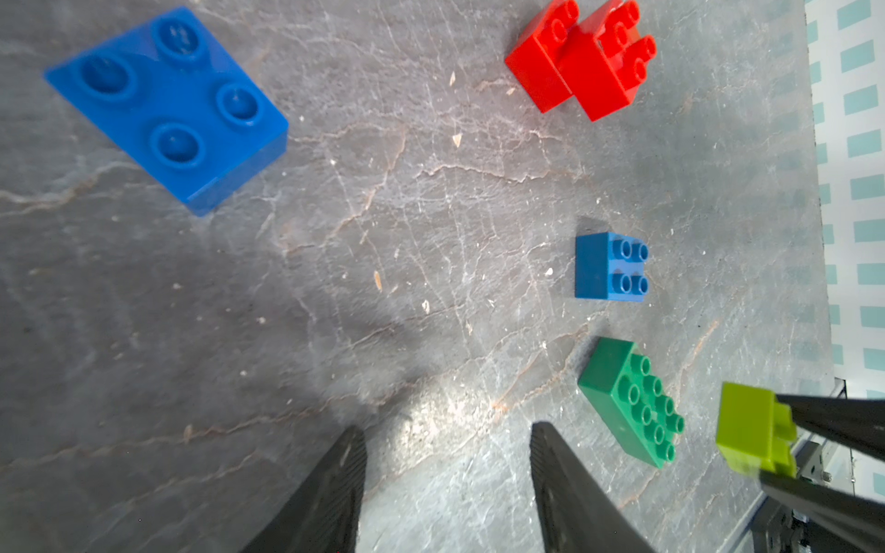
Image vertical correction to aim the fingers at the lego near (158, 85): up
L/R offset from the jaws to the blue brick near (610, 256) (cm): right by 8
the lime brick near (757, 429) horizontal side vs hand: right
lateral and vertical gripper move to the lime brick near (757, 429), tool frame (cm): right by 15, then down by 4
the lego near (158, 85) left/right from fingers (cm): left by 6
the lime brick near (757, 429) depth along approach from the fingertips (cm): 4
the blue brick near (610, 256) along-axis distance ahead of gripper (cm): 8
